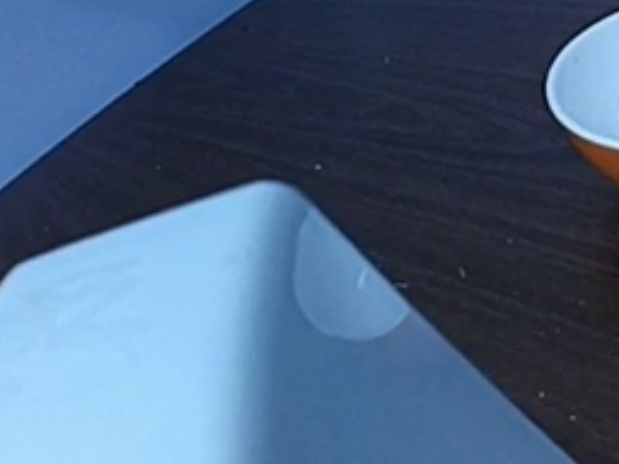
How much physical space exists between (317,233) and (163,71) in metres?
0.635

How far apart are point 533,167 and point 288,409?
0.347 m

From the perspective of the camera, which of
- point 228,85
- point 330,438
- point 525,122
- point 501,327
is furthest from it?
point 228,85

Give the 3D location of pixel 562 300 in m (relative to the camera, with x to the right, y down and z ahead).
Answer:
(0.096, 0.027, 0.303)

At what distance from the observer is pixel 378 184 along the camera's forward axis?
1.357 ft

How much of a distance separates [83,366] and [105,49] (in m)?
0.702

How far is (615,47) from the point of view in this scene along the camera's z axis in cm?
33.4

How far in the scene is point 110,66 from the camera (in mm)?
715

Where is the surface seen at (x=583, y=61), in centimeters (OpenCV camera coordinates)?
(11.6, -7.2, 32.9)

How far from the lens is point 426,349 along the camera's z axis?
6.6cm

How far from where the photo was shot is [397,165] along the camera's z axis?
1.372 ft

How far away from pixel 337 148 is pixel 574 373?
0.219 m

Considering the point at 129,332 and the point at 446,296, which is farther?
the point at 446,296

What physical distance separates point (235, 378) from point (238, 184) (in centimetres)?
42.9

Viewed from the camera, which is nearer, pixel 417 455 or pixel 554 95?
pixel 417 455

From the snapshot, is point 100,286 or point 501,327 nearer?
point 100,286

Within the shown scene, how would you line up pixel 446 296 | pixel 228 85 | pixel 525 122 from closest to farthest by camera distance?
pixel 446 296 → pixel 525 122 → pixel 228 85

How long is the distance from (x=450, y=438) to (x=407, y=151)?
372mm

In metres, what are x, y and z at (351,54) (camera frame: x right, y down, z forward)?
(0.027, -0.120, 0.547)

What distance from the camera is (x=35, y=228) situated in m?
0.538

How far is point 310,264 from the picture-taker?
0.176ft

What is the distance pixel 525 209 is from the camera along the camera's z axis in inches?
13.89

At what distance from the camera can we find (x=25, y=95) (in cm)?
67.5
